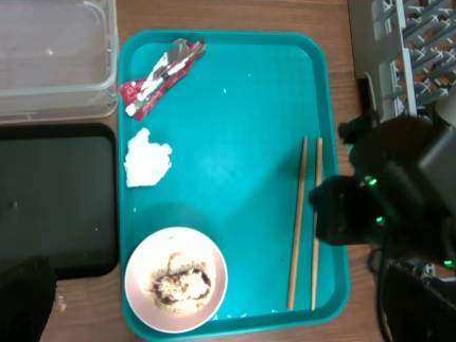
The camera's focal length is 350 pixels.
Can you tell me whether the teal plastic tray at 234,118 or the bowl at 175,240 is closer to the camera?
bowl

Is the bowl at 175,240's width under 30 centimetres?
yes

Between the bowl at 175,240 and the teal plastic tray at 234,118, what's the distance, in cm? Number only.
18.9

